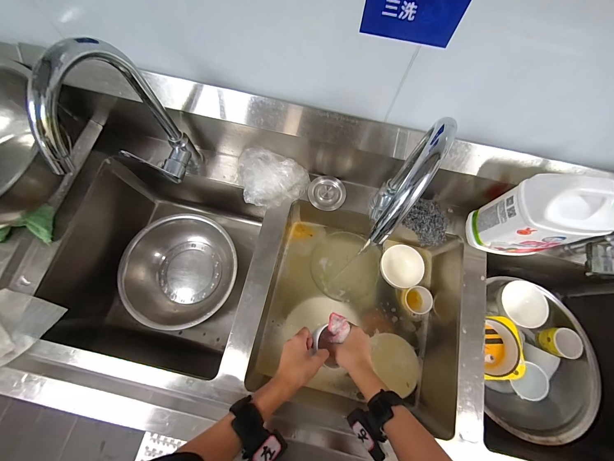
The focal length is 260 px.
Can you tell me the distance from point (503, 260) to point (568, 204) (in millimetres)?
421

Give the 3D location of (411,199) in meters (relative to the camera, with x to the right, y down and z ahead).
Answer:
(0.109, -0.033, 0.272)

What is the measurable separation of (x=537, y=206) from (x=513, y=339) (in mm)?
407

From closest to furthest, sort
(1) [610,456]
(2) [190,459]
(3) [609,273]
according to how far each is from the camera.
(2) [190,459]
(3) [609,273]
(1) [610,456]

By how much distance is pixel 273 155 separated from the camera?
56.1cm

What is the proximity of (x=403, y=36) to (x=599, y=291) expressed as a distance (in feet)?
2.809

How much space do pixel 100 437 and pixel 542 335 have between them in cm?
170.6

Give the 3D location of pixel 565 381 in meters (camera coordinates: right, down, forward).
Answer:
(0.670, 0.391, 0.677)

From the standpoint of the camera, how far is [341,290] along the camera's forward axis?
689 millimetres

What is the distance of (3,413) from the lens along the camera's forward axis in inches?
47.01

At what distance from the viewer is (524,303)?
0.689m

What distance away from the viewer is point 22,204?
0.508 meters

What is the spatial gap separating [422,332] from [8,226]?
3.065 feet

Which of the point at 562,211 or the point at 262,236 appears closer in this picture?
the point at 562,211

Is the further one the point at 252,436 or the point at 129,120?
the point at 129,120

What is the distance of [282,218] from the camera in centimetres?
58.0

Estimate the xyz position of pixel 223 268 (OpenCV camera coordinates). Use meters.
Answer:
(-0.250, 0.114, 0.783)

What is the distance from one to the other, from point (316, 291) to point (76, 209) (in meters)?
0.580

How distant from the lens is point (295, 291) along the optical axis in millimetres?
689

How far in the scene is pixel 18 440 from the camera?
1.200 meters

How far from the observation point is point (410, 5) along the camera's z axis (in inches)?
12.05

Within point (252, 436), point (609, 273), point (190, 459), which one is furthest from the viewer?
point (609, 273)

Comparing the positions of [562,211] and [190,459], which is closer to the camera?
[190,459]
